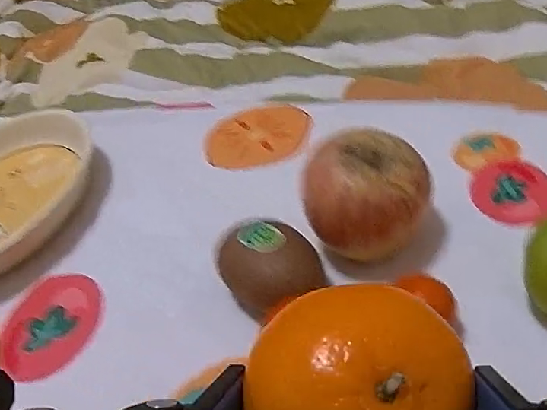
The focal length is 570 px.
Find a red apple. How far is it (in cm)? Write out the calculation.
Position in the image: (365, 177)
Opposite edges: (334, 251), (392, 136)
Apparent size = sqrt((392 - 334)^2 + (251 - 136)^2) = 129 px
Real size: about 6.9 cm
Distance = focal length * real size / apparent size = 570 * 6.9 / 129 = 30.5 cm
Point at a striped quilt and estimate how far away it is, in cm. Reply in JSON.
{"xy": [546, 19], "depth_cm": 80.0}
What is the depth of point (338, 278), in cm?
31.5
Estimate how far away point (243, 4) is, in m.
1.024
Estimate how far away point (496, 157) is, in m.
0.373
